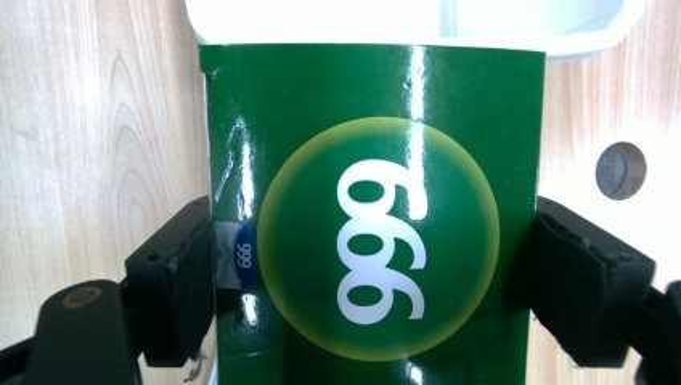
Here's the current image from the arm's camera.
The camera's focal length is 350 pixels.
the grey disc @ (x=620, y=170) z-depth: 295 mm
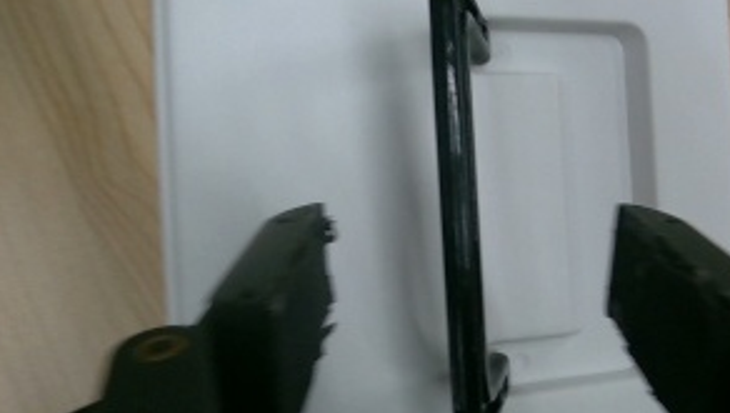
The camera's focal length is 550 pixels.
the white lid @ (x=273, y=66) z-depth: 150 mm
